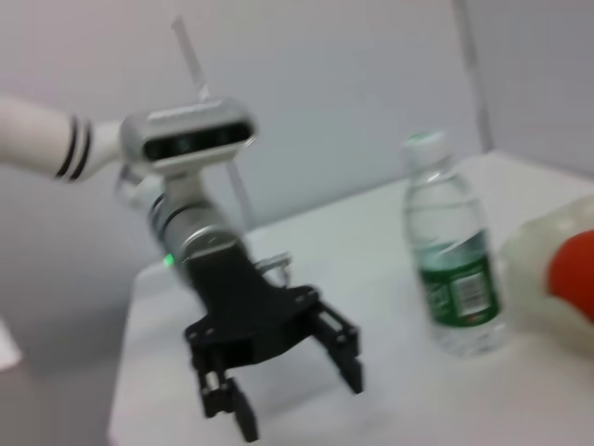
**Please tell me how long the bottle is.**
0.178 meters

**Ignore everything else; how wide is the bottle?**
0.056 meters

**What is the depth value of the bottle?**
0.413 meters

